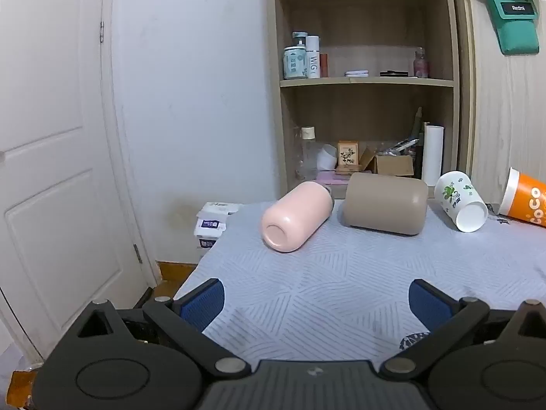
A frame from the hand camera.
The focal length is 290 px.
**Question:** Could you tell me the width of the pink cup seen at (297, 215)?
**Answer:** The true width of the pink cup seen at (297, 215) is 0.058 metres.

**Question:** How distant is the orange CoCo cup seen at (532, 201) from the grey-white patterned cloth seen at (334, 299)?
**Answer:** The 3D distance between the grey-white patterned cloth seen at (334, 299) and the orange CoCo cup seen at (532, 201) comes to 0.348 metres.

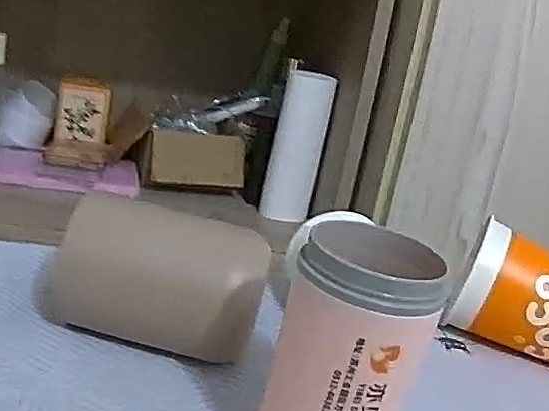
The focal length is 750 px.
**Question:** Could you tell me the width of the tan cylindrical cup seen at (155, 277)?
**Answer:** The true width of the tan cylindrical cup seen at (155, 277) is 0.073 metres.

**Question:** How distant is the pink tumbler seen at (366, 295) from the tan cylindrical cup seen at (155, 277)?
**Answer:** The 3D distance between the tan cylindrical cup seen at (155, 277) and the pink tumbler seen at (366, 295) comes to 0.143 metres.

